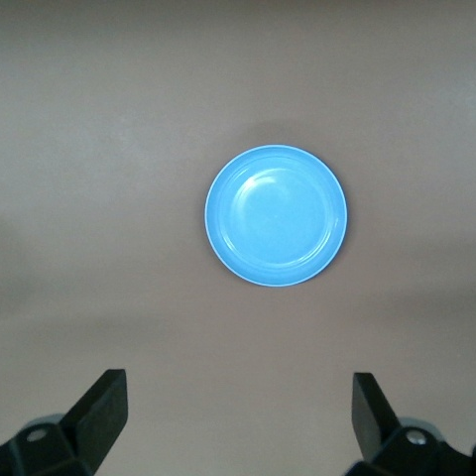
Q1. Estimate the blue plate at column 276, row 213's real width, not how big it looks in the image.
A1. 199 millimetres

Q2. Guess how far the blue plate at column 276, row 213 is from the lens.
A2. 556 millimetres

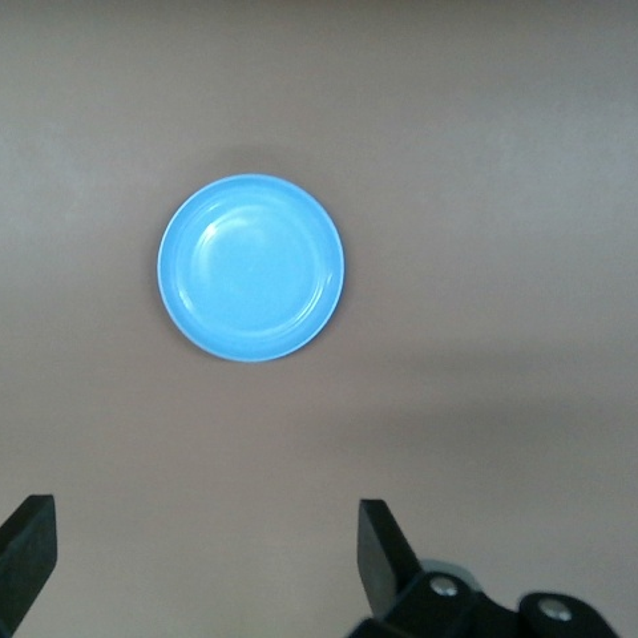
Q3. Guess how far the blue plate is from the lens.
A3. 570 millimetres

